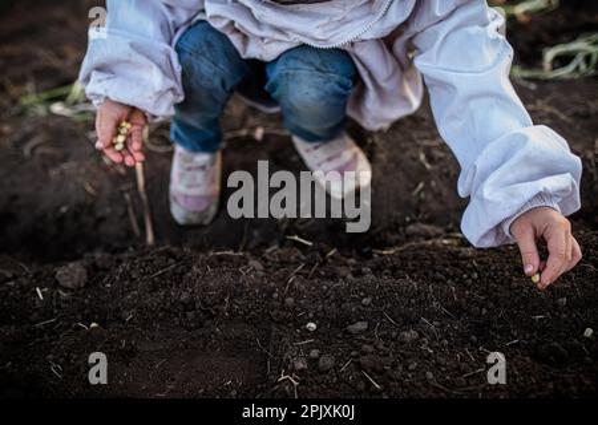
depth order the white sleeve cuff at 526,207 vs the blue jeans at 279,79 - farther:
blue jeans
